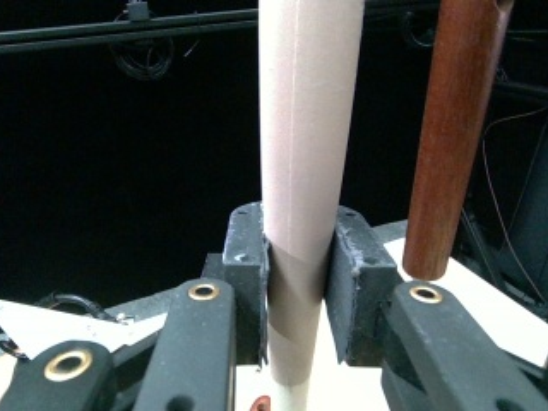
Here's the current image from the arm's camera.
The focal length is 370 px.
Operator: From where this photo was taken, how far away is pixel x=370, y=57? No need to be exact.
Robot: Estimated at 111 centimeters.
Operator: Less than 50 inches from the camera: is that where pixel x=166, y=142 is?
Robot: yes
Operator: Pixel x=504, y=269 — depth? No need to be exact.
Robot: The depth is 140 centimeters.
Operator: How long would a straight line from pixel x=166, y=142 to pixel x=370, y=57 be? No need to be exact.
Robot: roughly 64 centimeters
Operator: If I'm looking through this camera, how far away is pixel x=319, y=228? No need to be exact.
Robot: 8 centimeters or so.
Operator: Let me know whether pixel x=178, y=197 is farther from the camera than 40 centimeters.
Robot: yes
